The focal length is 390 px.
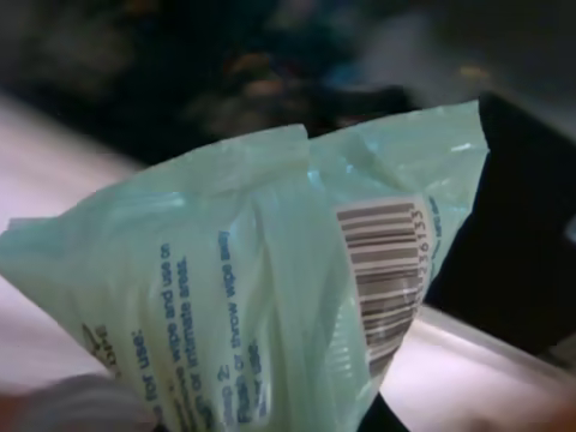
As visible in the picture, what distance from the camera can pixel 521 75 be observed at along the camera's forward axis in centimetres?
45.2

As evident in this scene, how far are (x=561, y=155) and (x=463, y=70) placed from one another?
0.211 metres

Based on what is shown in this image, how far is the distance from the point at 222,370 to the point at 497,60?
500mm

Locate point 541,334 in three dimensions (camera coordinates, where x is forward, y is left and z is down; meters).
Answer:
(0.763, -0.503, 0.234)

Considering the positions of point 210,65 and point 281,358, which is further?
point 210,65

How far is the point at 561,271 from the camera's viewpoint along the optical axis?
664 mm

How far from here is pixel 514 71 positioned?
0.449 m

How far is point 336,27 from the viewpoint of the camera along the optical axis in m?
0.394

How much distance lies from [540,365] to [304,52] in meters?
0.794

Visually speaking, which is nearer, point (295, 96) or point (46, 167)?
point (46, 167)

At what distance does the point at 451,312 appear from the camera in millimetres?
674

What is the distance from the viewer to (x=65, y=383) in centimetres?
33.3

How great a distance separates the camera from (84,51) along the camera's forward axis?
1.193ft

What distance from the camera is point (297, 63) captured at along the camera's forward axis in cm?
40.4

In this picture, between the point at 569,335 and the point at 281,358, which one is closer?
the point at 281,358

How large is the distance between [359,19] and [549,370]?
0.817m

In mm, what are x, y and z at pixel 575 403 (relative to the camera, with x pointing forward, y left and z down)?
(838, -627, 410)

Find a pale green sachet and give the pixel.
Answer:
(263, 276)
